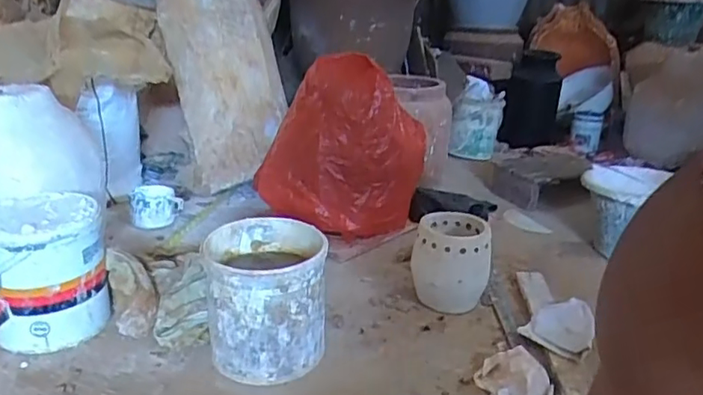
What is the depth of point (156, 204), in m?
1.30
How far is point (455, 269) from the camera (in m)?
0.97
